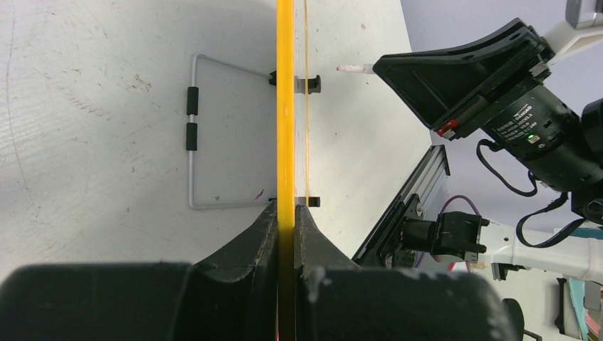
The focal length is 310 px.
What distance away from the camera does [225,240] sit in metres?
0.324

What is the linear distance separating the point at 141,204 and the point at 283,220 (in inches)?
7.91

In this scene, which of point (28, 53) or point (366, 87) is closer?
point (28, 53)

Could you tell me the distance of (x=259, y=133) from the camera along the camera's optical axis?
35.9cm

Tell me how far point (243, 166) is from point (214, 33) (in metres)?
0.142

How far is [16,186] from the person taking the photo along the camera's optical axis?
0.203 metres

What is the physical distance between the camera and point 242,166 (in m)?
0.342

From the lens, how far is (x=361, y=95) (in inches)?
20.73

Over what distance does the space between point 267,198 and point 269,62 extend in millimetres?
165

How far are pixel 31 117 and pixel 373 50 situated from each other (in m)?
0.503

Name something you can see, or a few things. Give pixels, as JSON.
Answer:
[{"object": "thin wire stand", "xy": [192, 134]}]

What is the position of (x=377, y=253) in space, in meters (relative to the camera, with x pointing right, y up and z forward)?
(0.134, -0.146, 0.544)

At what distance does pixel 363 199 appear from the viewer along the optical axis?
530 mm

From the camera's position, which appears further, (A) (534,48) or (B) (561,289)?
(B) (561,289)

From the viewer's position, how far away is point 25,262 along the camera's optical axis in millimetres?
206

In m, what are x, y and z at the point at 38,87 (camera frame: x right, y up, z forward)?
(-0.184, 0.058, 0.212)

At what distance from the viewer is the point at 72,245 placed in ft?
0.739

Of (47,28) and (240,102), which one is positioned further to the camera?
(240,102)
